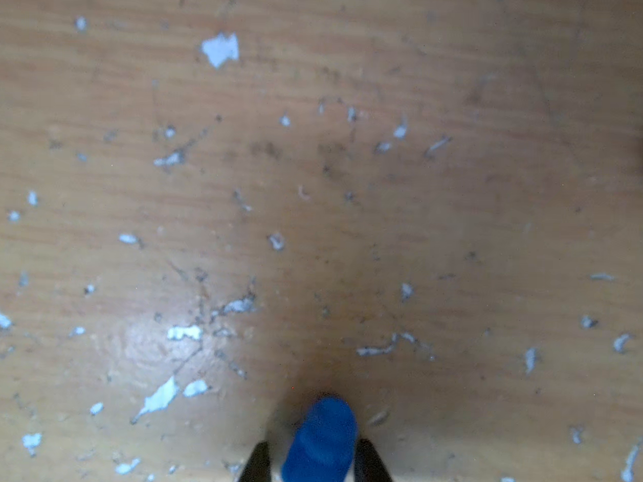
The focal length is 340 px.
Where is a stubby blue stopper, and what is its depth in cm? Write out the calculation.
Location: (321, 452)
Edge pixels: (294, 438), (351, 462)
Size in the image = sqrt((351 - 294)**2 + (462 - 438)**2) = 62 px
Physical size ~ 1.5 cm
Distance = focal length * physical size / size in the image = 340 * 1.5 / 62 = 8.2 cm
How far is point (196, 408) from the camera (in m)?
0.093
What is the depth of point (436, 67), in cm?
7.1
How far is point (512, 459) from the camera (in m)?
0.096
